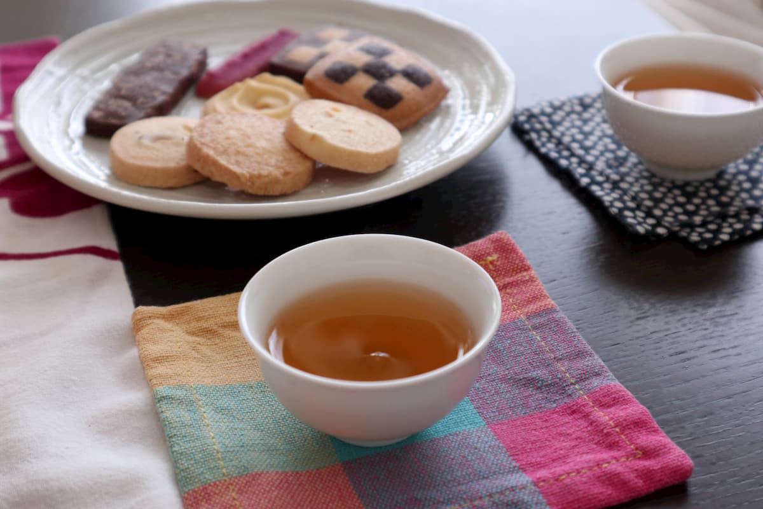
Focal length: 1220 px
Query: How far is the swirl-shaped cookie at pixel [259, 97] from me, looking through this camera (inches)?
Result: 20.1 in
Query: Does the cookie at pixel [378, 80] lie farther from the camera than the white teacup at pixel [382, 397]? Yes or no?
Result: yes
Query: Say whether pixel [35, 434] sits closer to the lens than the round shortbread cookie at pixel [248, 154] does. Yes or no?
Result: yes
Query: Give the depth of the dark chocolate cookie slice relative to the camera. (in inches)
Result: 20.0 in
